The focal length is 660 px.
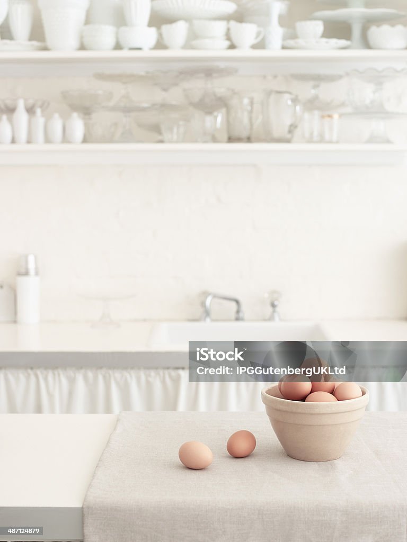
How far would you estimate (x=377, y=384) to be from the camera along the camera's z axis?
248 cm

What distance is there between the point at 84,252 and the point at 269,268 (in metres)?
0.86

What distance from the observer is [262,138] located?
2.84 meters

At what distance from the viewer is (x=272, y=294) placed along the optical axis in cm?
304

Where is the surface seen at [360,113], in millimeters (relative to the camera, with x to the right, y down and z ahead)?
(649, -653, 2727)

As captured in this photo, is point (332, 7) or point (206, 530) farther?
point (332, 7)

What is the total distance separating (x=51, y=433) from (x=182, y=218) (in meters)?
1.73

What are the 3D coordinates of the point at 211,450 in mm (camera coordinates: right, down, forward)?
(17, 362, 1326)

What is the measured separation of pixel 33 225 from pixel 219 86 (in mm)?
1066

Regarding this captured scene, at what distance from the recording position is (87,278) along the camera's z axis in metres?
3.07

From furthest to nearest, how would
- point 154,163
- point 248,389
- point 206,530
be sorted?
point 154,163
point 248,389
point 206,530

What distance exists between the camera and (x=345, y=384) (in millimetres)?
1230

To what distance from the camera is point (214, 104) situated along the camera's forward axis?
2.73 meters

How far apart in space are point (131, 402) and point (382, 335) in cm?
106

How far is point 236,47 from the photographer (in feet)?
9.50

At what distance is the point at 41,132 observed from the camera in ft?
9.20

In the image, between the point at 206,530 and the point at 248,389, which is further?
the point at 248,389

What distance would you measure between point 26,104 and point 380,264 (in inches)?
68.8

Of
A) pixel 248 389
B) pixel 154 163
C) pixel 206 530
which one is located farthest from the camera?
pixel 154 163

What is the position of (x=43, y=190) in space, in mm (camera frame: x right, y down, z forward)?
(-737, -370, 3037)

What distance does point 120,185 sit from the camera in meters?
3.03

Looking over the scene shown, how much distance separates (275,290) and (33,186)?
1.22 meters

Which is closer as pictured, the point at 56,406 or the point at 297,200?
the point at 56,406
